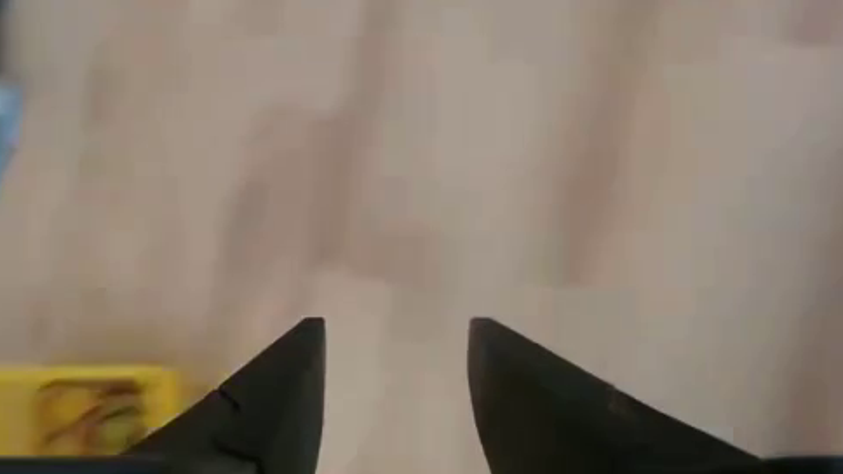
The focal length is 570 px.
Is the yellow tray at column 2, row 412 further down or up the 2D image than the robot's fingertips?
Down.
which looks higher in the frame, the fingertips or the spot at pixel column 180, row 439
The fingertips.
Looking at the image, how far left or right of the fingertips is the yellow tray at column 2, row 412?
Left 0.189 m.
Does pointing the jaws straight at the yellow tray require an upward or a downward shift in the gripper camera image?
Down.
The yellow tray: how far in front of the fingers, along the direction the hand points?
0.142 m.
